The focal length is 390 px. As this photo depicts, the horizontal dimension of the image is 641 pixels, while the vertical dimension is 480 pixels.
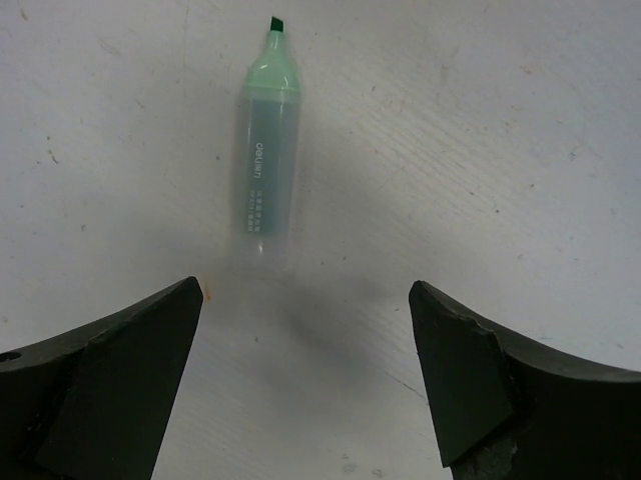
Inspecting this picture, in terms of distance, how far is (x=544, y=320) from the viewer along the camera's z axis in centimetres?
18.0

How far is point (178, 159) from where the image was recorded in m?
0.170

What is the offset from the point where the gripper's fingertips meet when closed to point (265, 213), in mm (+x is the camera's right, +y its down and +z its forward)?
(-16, -30, 13)

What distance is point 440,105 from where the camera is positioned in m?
0.161

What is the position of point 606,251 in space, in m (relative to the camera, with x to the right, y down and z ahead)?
(0.126, 0.002, 0.172)

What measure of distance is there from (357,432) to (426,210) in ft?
0.384

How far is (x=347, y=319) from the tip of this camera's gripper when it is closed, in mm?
43

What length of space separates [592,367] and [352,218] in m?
0.113

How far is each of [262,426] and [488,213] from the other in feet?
0.495

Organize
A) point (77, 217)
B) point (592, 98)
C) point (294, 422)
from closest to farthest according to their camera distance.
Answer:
point (592, 98) → point (77, 217) → point (294, 422)

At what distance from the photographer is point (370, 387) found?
0.192 metres

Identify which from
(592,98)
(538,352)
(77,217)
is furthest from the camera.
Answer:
(77,217)

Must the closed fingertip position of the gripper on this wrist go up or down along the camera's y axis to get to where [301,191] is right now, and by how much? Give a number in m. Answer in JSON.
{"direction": "up", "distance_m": 0.040}

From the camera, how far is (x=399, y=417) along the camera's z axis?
0.195m

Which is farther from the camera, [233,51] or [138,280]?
[138,280]

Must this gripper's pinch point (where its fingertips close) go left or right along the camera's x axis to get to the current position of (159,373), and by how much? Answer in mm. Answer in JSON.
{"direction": "left", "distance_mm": 40}

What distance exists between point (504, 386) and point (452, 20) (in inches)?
5.55

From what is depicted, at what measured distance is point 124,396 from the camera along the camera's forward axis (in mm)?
93

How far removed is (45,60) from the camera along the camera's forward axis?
0.163 m

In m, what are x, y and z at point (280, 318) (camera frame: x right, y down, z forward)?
(-0.019, 0.034, 0.185)

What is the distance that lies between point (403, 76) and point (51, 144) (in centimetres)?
15.4

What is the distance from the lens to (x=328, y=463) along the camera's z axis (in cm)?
20.3

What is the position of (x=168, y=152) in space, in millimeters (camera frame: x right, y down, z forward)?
(-66, -41, 170)

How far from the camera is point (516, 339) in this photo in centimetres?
9.0

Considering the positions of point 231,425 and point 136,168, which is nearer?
point 136,168

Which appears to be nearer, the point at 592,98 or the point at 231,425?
the point at 592,98

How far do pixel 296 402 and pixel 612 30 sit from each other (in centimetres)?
21.0
